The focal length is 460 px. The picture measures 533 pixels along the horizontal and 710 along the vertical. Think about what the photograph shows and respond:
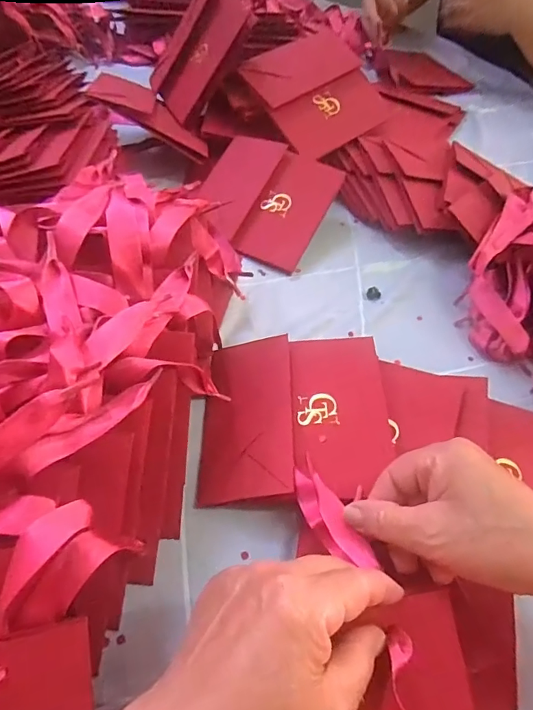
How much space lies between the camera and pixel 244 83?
0.546m

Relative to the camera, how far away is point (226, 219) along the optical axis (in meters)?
0.490

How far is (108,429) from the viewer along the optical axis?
0.829 ft

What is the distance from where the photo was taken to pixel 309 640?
0.588 feet

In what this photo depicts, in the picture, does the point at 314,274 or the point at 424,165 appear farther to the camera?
the point at 424,165

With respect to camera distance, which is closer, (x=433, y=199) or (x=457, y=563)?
(x=457, y=563)

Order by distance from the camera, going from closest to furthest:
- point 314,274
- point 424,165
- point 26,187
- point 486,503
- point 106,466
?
point 486,503, point 106,466, point 26,187, point 314,274, point 424,165

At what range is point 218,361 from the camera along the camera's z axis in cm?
38.7

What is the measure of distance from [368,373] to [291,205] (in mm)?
229

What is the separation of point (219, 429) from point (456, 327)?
0.841 feet

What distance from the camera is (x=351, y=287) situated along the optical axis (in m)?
0.474

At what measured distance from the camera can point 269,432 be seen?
33.3cm

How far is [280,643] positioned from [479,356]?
1.102 feet

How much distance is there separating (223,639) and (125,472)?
4.36 inches

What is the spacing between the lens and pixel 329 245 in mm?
511

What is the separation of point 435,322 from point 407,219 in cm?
12.6

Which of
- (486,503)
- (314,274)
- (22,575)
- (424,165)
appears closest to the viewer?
(22,575)

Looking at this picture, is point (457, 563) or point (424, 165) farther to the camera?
point (424, 165)

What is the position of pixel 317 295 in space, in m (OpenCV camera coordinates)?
(0.052, -0.060, 0.467)

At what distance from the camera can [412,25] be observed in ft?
3.558

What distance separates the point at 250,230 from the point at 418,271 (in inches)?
7.14

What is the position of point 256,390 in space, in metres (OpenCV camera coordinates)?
(-0.008, 0.028, 0.357)

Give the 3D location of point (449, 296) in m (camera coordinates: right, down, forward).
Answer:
(0.185, -0.060, 0.469)
